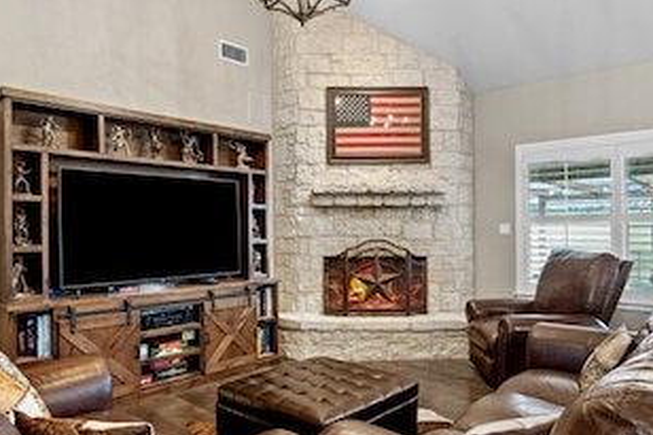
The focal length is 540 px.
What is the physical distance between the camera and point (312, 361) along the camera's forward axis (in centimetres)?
306

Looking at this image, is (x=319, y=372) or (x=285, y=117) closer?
(x=319, y=372)

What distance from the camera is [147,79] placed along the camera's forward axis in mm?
4594

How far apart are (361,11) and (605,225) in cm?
302

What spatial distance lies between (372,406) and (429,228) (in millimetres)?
3063

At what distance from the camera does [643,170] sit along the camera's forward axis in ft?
14.9

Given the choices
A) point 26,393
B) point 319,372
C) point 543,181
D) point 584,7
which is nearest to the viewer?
point 26,393

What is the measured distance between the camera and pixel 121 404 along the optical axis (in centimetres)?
380

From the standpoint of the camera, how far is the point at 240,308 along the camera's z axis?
4638mm

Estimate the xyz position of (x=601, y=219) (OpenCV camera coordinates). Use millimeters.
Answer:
(2481, 23, 4787)

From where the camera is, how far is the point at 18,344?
11.6 ft

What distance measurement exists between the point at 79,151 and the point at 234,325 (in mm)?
1793

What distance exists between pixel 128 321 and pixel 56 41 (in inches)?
83.0

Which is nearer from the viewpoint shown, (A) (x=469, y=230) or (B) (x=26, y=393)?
(B) (x=26, y=393)

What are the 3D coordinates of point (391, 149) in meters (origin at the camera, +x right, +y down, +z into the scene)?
(0.65, -0.66, 5.33)

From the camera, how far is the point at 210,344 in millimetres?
4392

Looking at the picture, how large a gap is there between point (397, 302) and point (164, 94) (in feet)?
9.30

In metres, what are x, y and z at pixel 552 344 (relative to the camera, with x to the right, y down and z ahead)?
(1.30, 0.73, 3.03)

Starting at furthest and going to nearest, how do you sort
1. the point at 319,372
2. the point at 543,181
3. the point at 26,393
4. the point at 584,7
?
the point at 543,181, the point at 584,7, the point at 319,372, the point at 26,393

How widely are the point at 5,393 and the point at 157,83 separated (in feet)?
10.7

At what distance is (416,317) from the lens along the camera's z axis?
5.13 metres

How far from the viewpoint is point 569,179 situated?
497 cm
